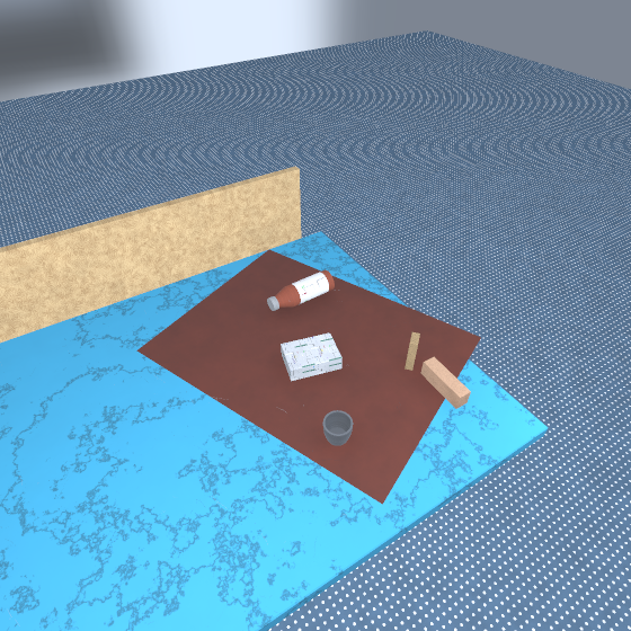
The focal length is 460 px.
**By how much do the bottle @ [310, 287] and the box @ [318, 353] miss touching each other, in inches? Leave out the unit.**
4.4

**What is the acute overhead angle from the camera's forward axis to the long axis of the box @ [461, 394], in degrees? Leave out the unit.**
31

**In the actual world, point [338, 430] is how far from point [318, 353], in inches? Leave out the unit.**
6.2

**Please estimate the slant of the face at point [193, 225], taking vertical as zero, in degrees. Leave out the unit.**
0

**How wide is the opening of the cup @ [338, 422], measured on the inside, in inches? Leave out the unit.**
1.7

